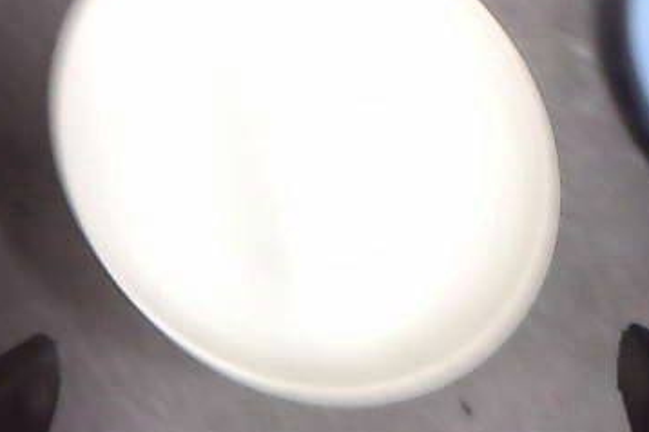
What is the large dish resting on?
The large dish is resting on a grey surface.

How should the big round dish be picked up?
Grip it gently by its rim and keep it level as you lift.

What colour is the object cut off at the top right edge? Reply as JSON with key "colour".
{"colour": "blue"}

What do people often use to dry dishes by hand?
A tea towel

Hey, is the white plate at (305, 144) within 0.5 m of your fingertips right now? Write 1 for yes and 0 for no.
1

